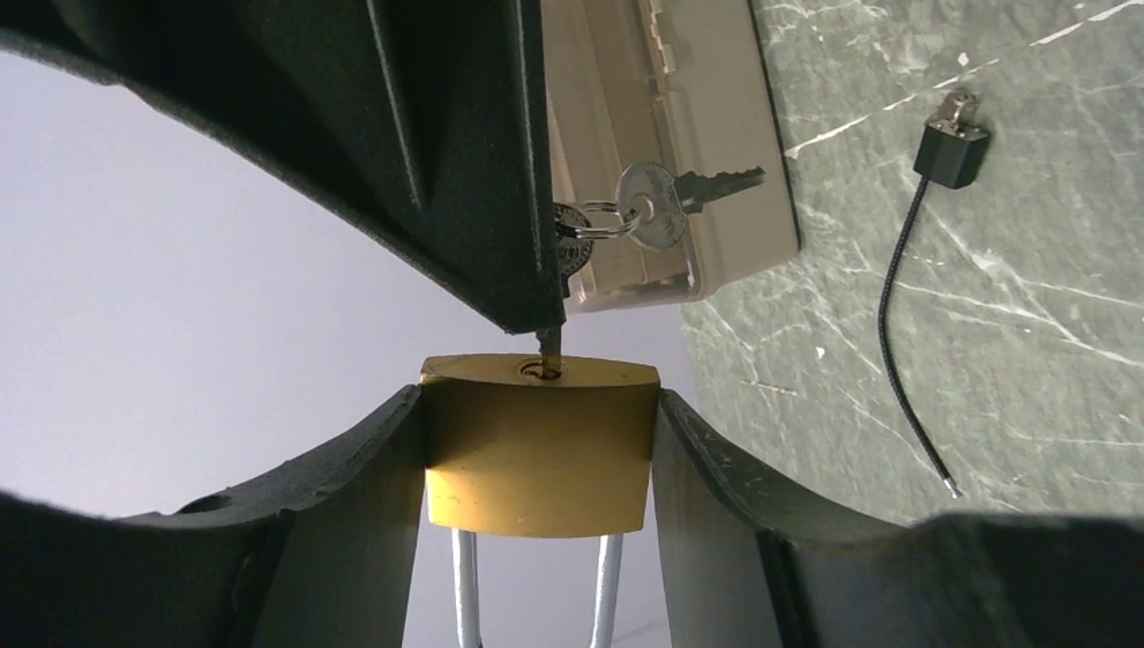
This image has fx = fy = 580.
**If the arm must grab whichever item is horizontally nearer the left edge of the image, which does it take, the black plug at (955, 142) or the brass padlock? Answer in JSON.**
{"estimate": "the brass padlock"}

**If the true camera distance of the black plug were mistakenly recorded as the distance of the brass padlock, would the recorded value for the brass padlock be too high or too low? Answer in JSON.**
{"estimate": "too high"}

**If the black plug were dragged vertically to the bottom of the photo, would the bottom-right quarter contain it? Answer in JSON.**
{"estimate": "yes"}

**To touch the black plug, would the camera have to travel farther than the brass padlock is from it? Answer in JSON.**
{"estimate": "yes"}

